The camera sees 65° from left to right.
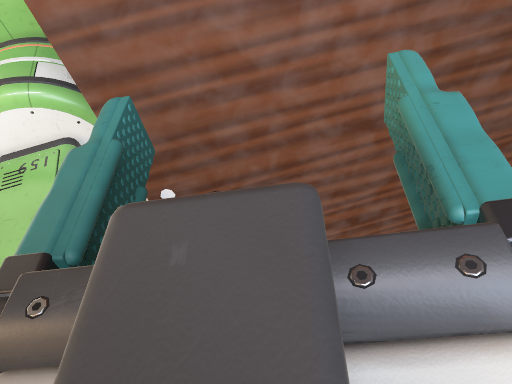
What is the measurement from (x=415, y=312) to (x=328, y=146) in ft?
1.888

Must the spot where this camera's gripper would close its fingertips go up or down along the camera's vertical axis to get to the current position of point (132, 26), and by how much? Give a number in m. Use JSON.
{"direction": "up", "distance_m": 0.140}

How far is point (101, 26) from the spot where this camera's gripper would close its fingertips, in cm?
33.2

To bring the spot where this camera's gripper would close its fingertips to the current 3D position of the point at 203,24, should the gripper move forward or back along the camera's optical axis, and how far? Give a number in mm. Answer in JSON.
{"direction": "forward", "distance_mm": 279}

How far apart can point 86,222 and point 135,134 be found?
54 mm

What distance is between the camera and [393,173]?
71.6cm

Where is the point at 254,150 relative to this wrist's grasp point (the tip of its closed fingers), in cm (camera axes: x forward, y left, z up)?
(43.8, 0.4, 2.9)

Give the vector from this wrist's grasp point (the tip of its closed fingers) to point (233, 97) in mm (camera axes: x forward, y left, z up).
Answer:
(359, 30, 89)

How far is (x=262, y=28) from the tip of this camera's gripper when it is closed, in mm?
336

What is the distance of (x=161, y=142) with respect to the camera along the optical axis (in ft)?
1.776

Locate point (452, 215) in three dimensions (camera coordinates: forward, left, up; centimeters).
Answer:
(8.9, -4.4, -0.5)

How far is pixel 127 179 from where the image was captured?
0.457ft

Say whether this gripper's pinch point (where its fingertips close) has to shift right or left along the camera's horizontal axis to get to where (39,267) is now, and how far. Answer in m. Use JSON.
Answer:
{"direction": "left", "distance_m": 0.053}

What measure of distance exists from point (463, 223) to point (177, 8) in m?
0.403

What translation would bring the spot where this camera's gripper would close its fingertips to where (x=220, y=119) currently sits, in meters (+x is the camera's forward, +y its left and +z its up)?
(0.381, 0.049, 0.064)

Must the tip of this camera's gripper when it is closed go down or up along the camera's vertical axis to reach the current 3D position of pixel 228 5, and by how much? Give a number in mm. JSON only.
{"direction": "up", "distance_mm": 166}

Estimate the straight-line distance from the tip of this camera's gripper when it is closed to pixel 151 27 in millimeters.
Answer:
324

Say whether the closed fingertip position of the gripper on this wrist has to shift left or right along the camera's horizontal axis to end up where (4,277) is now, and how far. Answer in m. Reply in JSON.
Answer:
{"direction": "left", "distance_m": 0.061}

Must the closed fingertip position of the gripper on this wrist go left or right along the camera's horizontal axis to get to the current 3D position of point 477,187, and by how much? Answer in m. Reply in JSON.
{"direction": "right", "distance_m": 0.048}

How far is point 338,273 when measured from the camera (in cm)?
7.0
